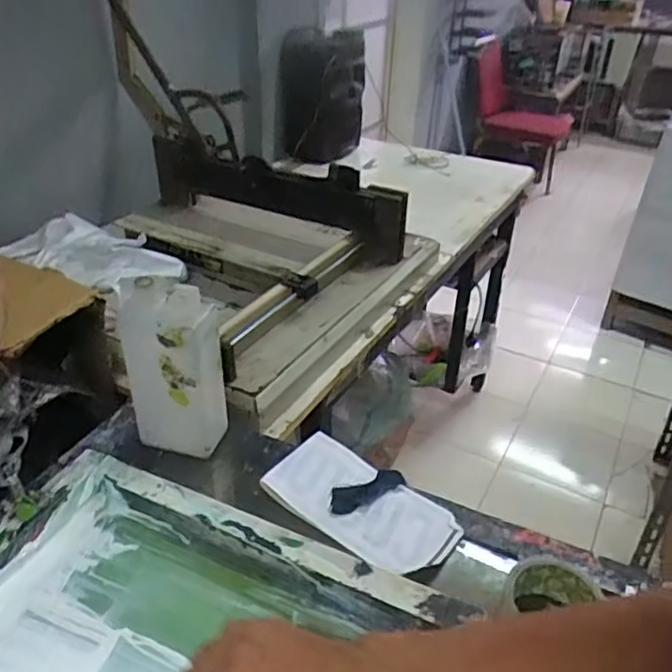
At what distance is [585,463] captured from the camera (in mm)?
1861

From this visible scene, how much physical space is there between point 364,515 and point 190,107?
0.837m

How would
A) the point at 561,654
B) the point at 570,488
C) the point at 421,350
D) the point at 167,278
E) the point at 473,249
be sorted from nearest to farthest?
the point at 561,654, the point at 167,278, the point at 473,249, the point at 421,350, the point at 570,488

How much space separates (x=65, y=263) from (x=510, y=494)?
5.278 feet

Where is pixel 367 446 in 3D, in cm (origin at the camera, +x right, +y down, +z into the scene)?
(9.2, 32.2, 181.2)

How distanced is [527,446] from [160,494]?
166.6 cm

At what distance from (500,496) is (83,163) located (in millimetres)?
1612

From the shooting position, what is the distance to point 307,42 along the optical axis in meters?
1.662

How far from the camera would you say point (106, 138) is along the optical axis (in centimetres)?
136.8

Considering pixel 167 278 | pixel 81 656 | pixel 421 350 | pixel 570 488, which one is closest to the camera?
pixel 81 656

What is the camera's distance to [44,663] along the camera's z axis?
53.0 centimetres

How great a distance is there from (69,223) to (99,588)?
2.479 feet

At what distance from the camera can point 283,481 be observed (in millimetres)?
696

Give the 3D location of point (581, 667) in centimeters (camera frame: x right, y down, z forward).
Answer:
(15.4, 20.8, 38.9)

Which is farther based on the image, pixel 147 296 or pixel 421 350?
pixel 421 350

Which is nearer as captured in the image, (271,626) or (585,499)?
(271,626)

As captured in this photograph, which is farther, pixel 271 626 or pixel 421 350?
pixel 421 350

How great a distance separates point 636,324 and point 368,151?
47.81 inches

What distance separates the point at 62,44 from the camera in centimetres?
125.6

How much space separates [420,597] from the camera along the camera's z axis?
52.7 centimetres

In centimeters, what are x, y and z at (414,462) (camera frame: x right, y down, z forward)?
(25.6, 41.3, 202.6)

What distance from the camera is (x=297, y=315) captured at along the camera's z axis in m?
1.008

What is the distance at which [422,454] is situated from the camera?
2008 millimetres
